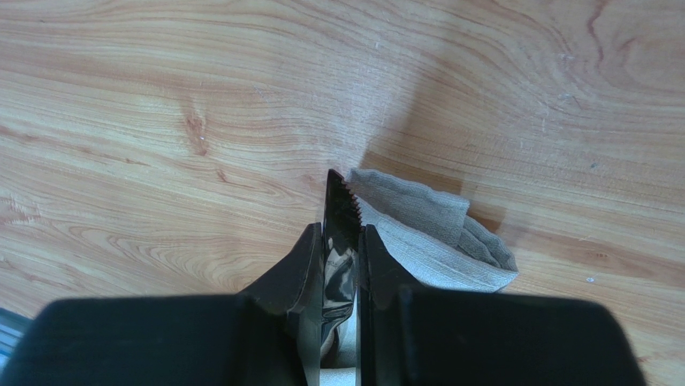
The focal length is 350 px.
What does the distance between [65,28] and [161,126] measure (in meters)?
0.079

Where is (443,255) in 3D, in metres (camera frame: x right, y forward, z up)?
(0.054, 0.177, -0.033)

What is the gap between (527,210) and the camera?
6.81 inches

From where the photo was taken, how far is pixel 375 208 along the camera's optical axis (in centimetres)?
18.9

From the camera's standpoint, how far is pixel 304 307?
0.231 feet

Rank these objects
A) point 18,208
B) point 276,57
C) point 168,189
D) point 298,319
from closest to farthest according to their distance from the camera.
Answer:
point 298,319 < point 276,57 < point 168,189 < point 18,208

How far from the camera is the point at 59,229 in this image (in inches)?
12.03

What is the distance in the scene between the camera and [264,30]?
0.172m

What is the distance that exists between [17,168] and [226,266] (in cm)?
19.7

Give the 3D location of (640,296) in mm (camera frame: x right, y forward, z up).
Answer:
(155, 175, -53)

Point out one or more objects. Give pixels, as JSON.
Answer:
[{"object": "dark knife", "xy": [339, 201]}]

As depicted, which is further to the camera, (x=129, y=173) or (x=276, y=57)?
(x=129, y=173)

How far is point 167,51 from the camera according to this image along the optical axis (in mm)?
193

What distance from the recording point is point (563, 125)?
151mm

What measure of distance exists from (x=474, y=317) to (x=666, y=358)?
23.9 cm

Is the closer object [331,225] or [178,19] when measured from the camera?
[331,225]

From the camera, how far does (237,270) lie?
25.8 centimetres

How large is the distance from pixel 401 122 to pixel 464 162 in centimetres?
3.7
